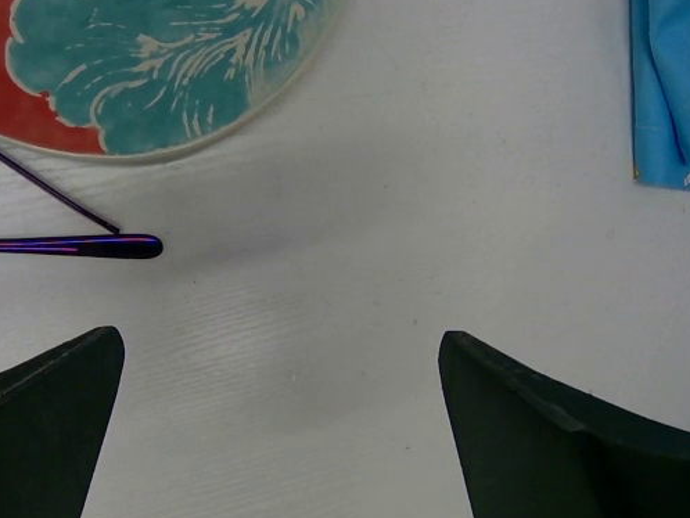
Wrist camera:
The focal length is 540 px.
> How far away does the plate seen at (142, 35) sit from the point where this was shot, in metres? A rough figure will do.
About 0.22m.
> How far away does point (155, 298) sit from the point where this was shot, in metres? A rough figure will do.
About 0.25m.
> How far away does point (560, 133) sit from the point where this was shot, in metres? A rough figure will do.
About 0.30m.
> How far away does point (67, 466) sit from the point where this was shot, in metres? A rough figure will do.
About 0.11m.
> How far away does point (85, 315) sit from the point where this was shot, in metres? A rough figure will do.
About 0.24m.
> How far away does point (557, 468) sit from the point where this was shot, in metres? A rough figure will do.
About 0.08m.
